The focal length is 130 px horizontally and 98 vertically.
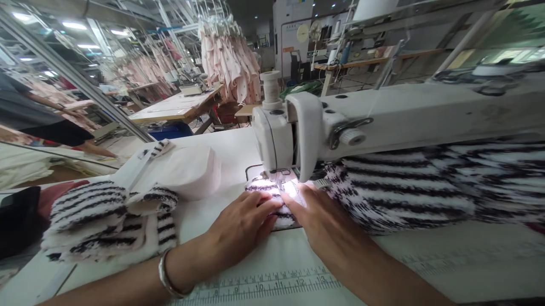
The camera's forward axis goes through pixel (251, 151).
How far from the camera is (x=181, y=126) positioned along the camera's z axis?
122.4 cm

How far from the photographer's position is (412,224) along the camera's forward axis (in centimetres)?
12.3

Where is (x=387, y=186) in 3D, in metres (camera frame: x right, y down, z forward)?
(0.145, 0.050, 0.142)

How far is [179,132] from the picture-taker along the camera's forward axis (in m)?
1.232

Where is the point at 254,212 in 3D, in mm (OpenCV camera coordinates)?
(3, 112, 183)

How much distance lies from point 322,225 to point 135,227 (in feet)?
0.921

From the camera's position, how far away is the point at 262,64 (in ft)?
16.647

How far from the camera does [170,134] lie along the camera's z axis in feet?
3.948

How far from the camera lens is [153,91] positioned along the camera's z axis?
406.8 centimetres

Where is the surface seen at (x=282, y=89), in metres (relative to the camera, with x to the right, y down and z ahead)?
(0.644, -1.767, 2.868)

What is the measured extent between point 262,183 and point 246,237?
0.122m

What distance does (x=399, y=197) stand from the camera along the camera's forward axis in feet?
0.432

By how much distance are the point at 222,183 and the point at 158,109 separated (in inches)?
47.61

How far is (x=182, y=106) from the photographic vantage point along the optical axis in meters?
1.051

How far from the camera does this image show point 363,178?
15.4 centimetres

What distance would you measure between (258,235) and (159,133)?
1.391 metres
